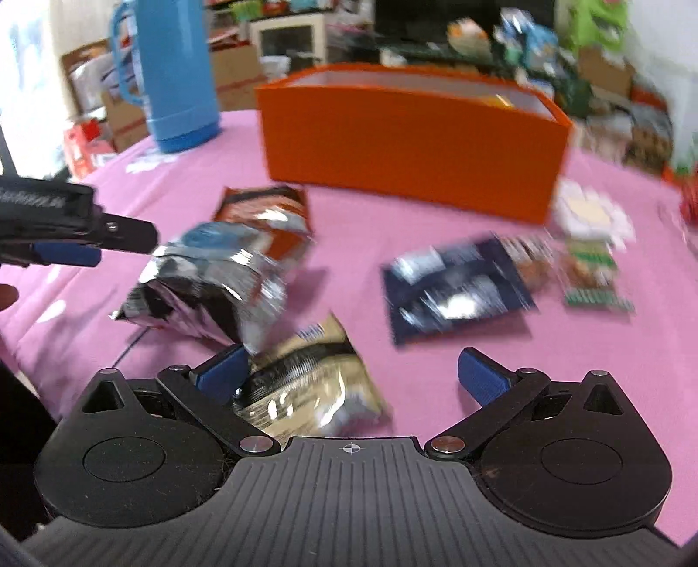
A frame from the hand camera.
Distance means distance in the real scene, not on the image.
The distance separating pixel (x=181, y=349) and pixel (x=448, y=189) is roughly 24cm.
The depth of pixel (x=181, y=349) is 17cm.
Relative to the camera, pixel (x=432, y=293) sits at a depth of 19cm.
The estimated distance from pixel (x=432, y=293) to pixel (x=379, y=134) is 14cm.
